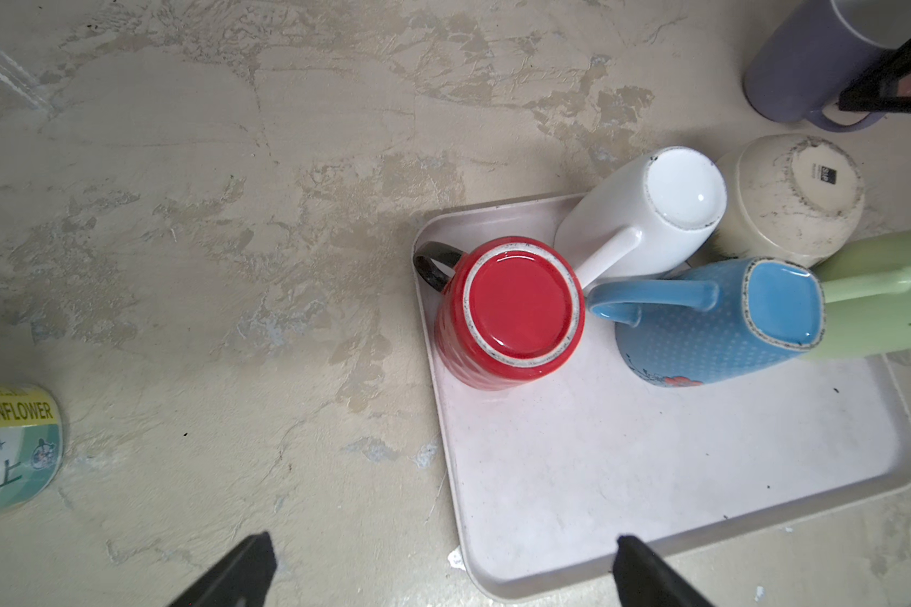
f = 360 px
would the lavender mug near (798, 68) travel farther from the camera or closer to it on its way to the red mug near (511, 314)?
Closer.
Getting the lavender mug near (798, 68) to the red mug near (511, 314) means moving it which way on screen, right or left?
Left.
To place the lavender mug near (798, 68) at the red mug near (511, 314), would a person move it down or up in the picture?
Down.
